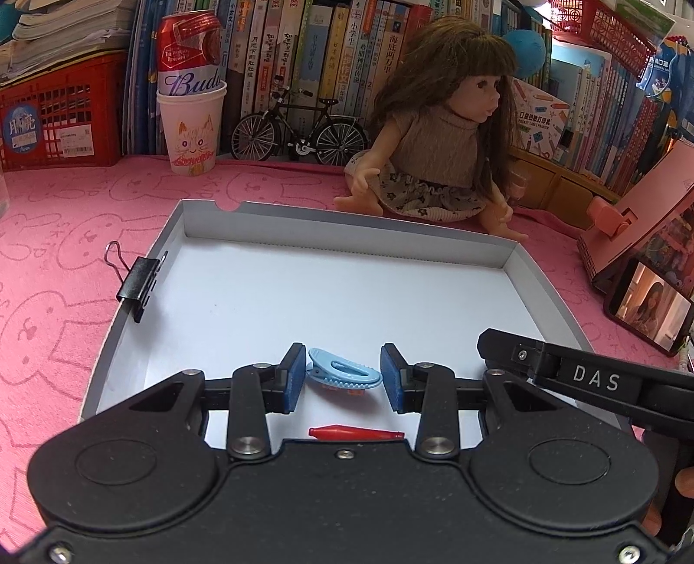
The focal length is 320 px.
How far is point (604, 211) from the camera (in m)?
0.30
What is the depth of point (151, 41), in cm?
25.5
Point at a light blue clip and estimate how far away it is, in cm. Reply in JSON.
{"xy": [343, 372], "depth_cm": 14.9}
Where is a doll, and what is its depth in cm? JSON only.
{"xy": [438, 135], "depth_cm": 30.5}
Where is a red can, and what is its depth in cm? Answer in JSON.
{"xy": [191, 91], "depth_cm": 25.5}
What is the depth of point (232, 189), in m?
0.32
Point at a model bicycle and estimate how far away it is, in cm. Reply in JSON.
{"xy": [299, 128], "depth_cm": 37.5}
